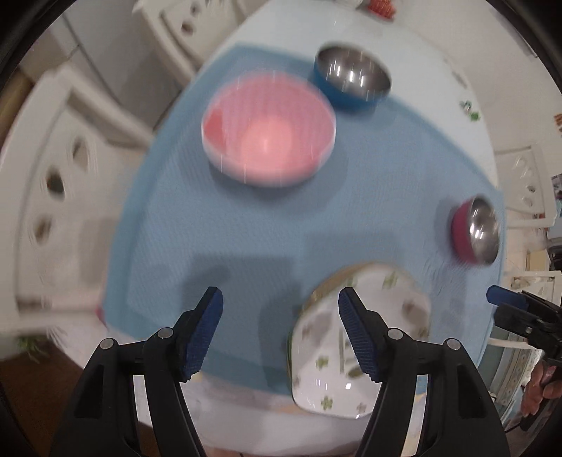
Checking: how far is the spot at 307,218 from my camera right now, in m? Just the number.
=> 0.255
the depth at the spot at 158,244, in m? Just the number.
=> 0.226
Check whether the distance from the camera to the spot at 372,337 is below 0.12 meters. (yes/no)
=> yes
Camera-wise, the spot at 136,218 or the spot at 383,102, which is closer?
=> spot at 136,218
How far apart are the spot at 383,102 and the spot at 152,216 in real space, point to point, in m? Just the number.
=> 0.407
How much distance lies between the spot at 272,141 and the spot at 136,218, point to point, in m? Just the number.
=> 0.193
